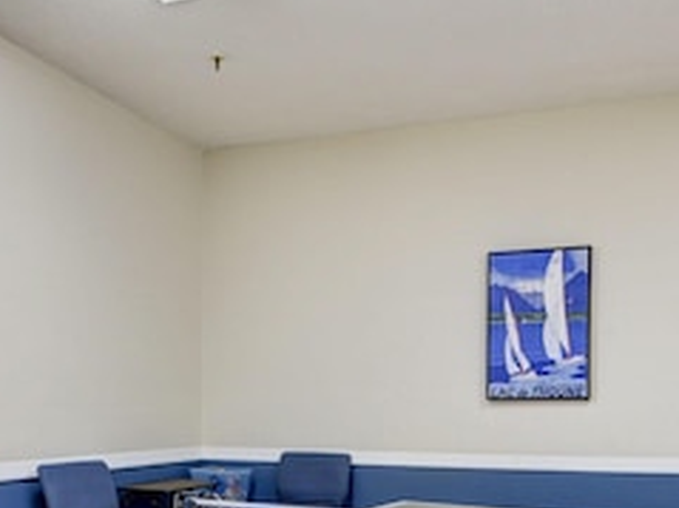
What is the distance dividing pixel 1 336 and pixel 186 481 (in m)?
1.53

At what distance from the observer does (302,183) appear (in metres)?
5.94

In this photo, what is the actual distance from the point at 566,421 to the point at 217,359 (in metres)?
2.57

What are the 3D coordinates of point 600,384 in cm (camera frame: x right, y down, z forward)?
(162, 82, 490)

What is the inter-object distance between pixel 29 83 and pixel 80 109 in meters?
0.42

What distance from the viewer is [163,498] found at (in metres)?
4.76

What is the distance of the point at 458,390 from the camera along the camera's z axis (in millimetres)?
5242

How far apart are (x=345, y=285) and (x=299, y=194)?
76 centimetres

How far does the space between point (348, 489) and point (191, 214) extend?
2.33m

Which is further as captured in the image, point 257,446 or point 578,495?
point 257,446

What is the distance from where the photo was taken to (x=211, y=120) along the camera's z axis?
563 centimetres

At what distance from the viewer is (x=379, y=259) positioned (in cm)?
563

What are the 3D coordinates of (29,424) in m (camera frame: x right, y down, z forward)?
(-1.70, 0.95, 4.38)

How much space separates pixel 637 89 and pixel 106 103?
3.24 metres

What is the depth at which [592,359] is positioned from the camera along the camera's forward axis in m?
4.93

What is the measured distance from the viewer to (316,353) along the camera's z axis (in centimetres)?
569

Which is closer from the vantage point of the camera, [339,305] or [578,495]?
[578,495]

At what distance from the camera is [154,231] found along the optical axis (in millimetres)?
5609

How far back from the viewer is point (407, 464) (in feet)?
17.2

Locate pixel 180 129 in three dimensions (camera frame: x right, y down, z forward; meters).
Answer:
(-1.10, -0.83, 5.82)
